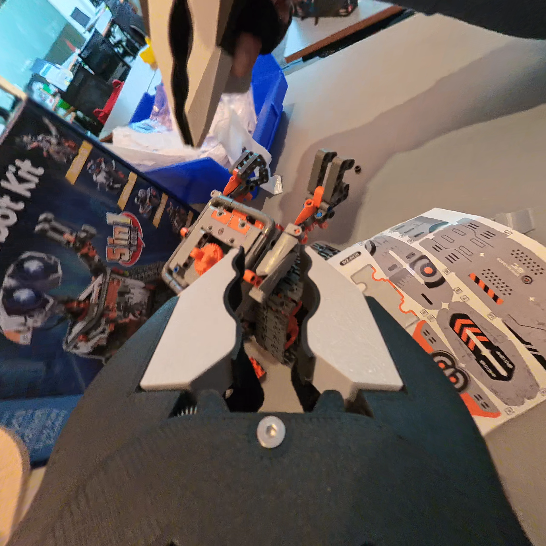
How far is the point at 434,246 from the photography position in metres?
0.19

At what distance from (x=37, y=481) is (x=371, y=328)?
0.51m

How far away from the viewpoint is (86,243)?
0.24m

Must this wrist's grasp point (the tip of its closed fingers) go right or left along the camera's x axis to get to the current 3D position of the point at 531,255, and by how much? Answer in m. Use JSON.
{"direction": "right", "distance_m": 0.194}

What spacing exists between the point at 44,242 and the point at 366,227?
32.3cm

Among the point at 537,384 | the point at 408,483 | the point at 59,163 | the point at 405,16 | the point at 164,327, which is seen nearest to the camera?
the point at 408,483

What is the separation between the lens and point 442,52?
28.9cm

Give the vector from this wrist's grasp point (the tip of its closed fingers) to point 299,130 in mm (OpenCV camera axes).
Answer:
(42, -210, 211)

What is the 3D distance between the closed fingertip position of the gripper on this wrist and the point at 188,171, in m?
0.23

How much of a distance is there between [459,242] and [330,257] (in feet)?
0.34

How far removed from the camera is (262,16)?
0.14 metres

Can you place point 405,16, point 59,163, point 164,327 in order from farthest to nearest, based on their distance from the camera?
point 405,16 → point 59,163 → point 164,327

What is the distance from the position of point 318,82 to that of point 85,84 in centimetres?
315.8

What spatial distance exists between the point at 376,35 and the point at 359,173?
255 mm

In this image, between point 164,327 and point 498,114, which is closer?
point 164,327

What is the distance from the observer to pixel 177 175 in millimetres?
324

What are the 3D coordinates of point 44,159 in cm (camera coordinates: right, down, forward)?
(-20.9, -10.5, 21.0)

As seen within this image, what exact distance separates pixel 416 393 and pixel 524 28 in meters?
0.31

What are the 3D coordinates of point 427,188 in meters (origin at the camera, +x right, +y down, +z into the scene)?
(0.164, -0.090, 0.243)

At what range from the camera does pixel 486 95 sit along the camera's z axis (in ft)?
0.81

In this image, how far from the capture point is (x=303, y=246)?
14.0 centimetres

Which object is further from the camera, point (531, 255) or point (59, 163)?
point (59, 163)

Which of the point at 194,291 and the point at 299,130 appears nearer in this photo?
the point at 194,291

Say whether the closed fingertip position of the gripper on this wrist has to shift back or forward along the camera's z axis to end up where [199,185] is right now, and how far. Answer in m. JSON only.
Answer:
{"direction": "forward", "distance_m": 0.193}

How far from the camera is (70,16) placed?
4.22m

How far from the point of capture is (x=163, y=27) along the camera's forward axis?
0.491ft

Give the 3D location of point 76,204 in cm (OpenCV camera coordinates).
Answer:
(-19.8, -6.9, 23.0)
